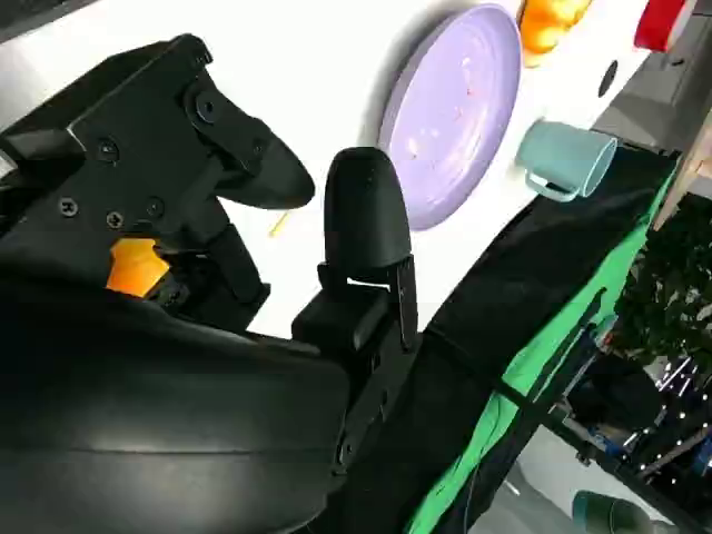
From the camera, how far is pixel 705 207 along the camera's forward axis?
9.803ft

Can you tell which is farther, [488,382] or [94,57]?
[488,382]

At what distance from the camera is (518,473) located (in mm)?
1524

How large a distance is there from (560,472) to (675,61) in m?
1.587

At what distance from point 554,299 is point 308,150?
0.774m

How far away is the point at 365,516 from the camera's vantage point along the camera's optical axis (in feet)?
2.578

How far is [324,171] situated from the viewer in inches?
12.37

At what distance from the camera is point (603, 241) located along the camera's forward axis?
37.36 inches

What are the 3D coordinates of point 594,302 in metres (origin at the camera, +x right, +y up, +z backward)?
(0.592, -0.077, -1.077)

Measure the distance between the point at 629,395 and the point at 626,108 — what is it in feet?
6.339

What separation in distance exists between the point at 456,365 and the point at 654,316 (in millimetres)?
3325

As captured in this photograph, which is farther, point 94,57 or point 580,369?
point 580,369

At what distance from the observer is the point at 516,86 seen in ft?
1.366

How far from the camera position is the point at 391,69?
0.311 meters

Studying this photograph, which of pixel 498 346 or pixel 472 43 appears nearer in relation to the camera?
pixel 472 43

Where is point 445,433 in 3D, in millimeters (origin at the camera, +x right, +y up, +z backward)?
(169, -308, -825)

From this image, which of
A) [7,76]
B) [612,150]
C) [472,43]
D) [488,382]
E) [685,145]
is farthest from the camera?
[685,145]

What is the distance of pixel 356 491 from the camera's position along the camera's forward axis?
2.653ft

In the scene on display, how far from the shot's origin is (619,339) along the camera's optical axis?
345.9 cm

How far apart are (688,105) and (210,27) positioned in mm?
2112

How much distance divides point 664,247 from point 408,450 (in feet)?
11.328

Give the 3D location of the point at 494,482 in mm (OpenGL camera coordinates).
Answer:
(354, -543, -1111)

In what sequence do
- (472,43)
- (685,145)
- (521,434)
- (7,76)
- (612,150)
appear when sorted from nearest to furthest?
(7,76), (472,43), (612,150), (521,434), (685,145)
